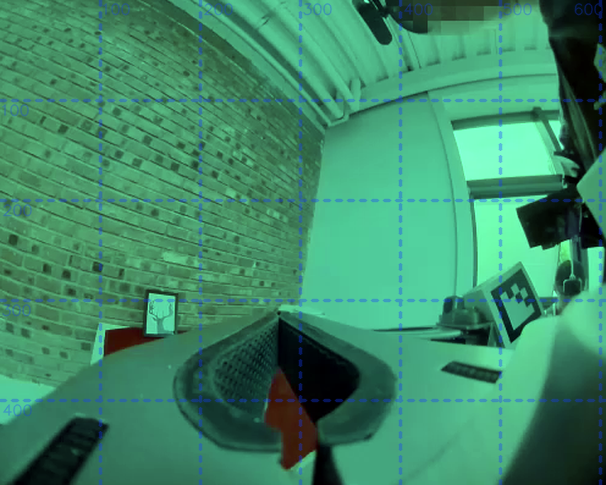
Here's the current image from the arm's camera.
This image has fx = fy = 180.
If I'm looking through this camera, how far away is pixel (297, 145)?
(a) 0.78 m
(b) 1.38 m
(b)
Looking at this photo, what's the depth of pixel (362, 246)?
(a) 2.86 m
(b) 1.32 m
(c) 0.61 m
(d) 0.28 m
(b)
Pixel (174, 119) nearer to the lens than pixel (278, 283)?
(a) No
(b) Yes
(b)
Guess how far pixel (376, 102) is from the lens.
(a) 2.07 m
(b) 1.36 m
(b)
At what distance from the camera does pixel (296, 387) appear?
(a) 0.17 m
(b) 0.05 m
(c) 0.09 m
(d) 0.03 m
(c)
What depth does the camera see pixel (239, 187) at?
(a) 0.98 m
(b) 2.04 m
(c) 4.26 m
(a)
